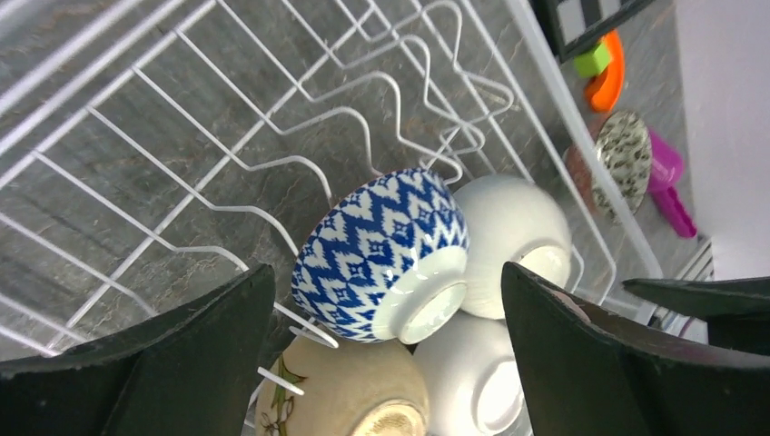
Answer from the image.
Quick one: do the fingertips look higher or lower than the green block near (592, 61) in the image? lower
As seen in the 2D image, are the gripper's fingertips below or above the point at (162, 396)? above
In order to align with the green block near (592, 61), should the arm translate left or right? right
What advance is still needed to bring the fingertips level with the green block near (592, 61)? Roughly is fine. 0.30 meters
